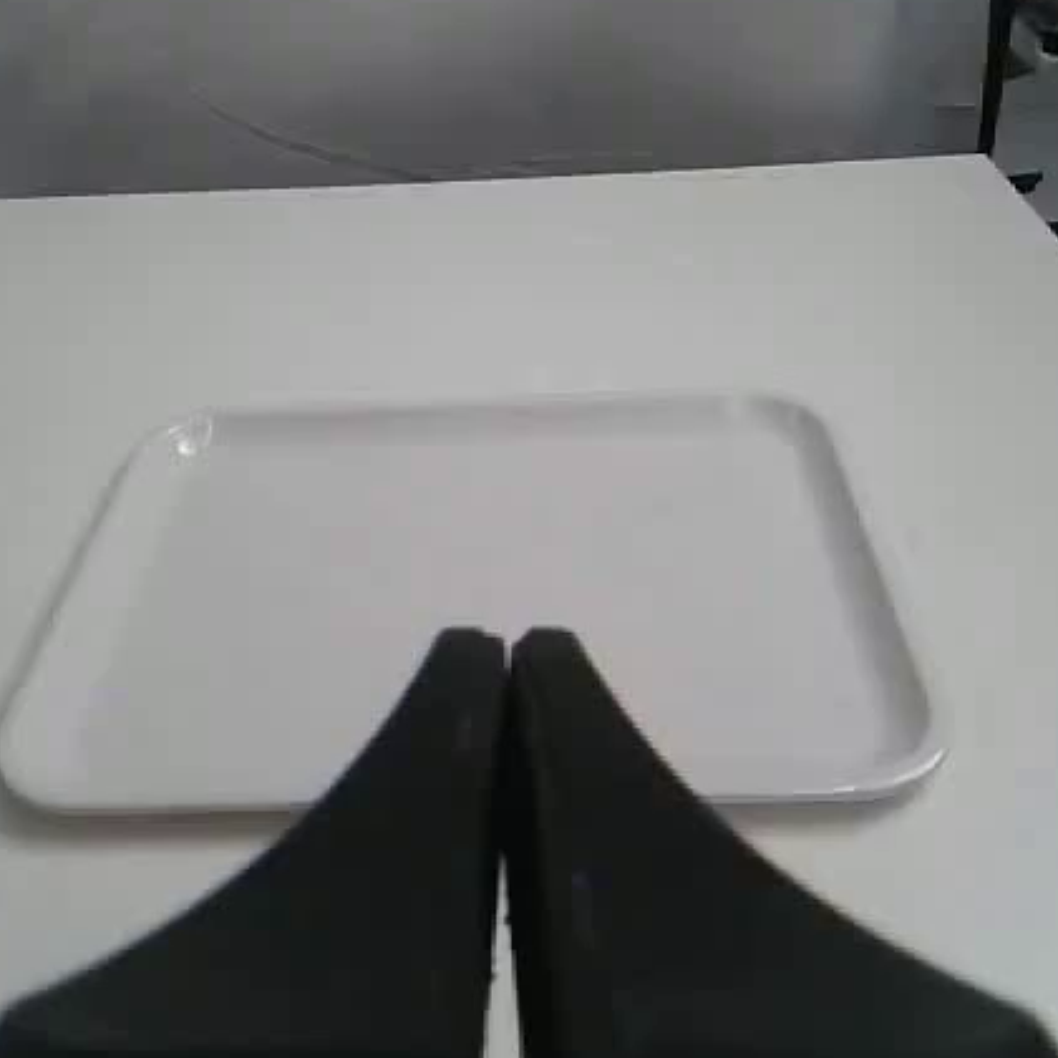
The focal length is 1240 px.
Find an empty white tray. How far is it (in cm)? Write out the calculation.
Position in the image: (472, 598)
Opposite edges: (48, 612), (890, 597)
Apparent size = sqrt((890 - 48)^2 + (612 - 597)^2) = 842 px
Real size: about 26.9 cm
Distance = focal length * real size / apparent size = 1240 * 26.9 / 842 = 39.6 cm
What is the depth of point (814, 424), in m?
0.469
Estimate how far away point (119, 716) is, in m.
0.367
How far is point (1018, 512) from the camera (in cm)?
42.9
